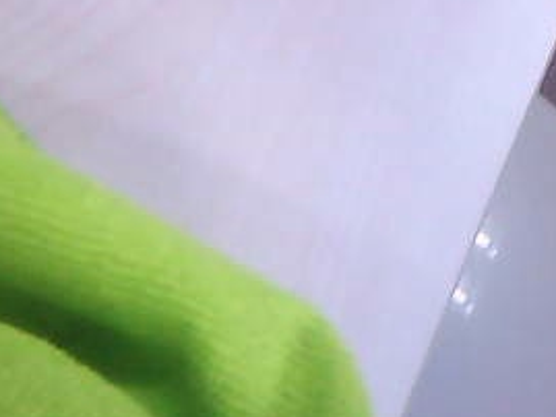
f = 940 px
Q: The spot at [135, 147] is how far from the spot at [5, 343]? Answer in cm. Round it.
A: 7 centimetres
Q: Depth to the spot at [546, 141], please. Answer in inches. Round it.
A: 54 inches
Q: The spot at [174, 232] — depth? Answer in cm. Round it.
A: 18 centimetres
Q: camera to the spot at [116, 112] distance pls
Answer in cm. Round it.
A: 22 centimetres
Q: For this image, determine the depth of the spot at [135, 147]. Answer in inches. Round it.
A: 9 inches
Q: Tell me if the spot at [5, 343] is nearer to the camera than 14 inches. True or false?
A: true
